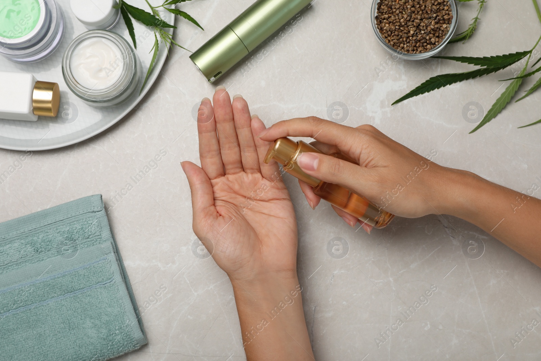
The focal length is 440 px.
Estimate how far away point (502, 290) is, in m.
0.44
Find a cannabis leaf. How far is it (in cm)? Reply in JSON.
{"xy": [462, 76], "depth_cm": 43.1}
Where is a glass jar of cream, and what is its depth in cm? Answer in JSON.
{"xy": [101, 68], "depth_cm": 39.5}
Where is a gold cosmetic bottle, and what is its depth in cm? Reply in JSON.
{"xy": [324, 188], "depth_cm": 37.7}
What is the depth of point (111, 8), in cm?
39.8
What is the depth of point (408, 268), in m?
0.45
